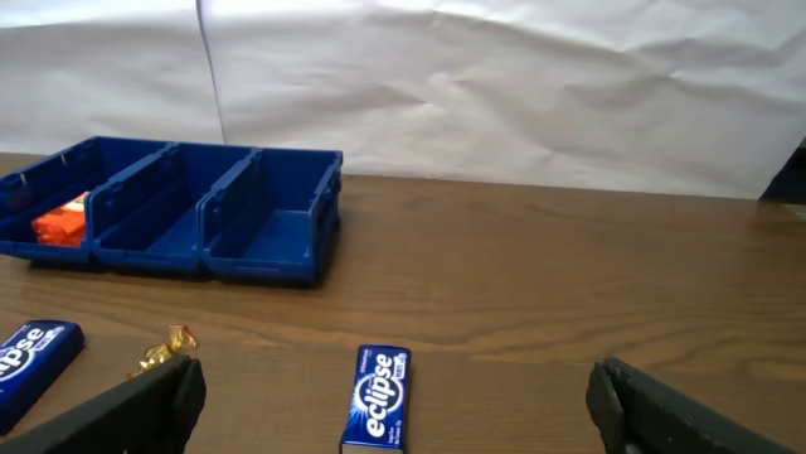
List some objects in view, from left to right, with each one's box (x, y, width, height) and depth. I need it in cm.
- blue eclipse mint box: [0, 320, 84, 115]; 27.9 cm
- blue plastic bin: [0, 137, 165, 125]; 39.3 cm
- orange snack packet: [31, 192, 57, 54]; 38.6 cm
- blue plastic bin: [86, 143, 165, 128]; 42.2 cm
- blue plastic bin: [202, 149, 141, 132]; 50.1 cm
- blue eclipse mint box: [340, 344, 72, 110]; 24.7 cm

